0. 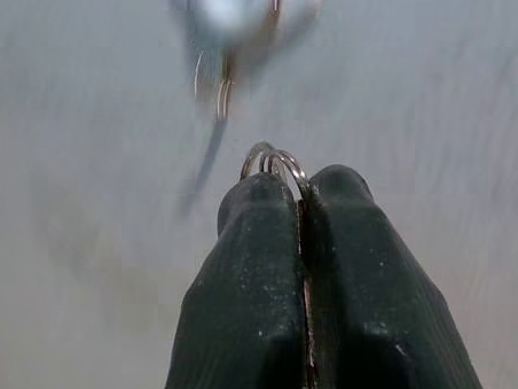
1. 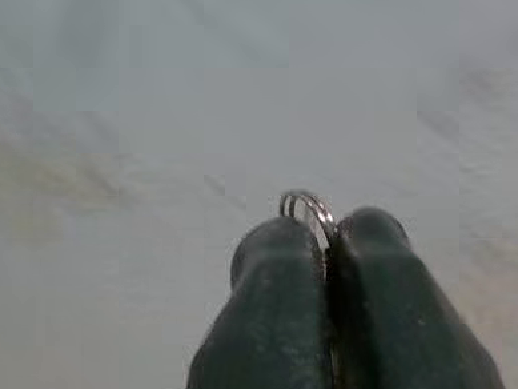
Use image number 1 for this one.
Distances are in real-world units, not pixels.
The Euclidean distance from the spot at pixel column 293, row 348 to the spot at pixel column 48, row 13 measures 19.6 centimeters.
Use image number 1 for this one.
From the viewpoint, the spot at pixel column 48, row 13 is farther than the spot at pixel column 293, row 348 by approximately 15.4 centimeters.
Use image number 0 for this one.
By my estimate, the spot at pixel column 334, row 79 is 12.1 centimeters from the camera.
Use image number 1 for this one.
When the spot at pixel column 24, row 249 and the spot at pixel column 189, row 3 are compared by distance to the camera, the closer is the spot at pixel column 189, row 3.
